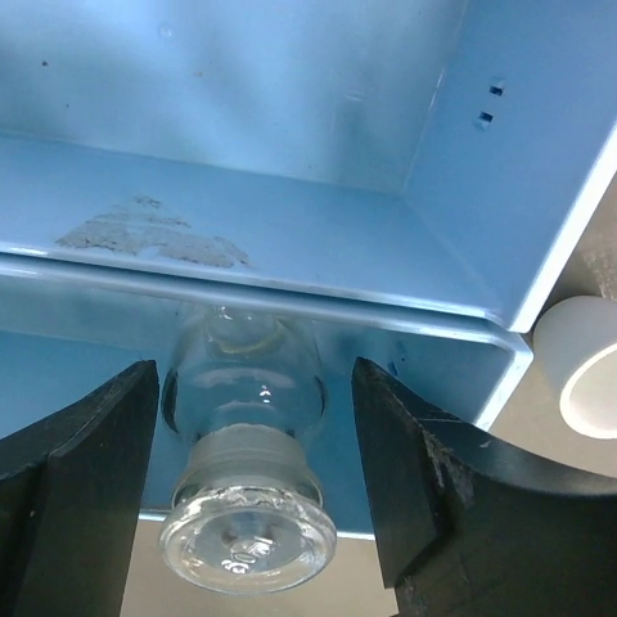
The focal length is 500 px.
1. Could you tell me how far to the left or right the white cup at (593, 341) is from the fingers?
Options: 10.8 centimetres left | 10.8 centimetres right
10.8 centimetres right
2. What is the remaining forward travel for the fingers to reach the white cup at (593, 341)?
1.4 centimetres.
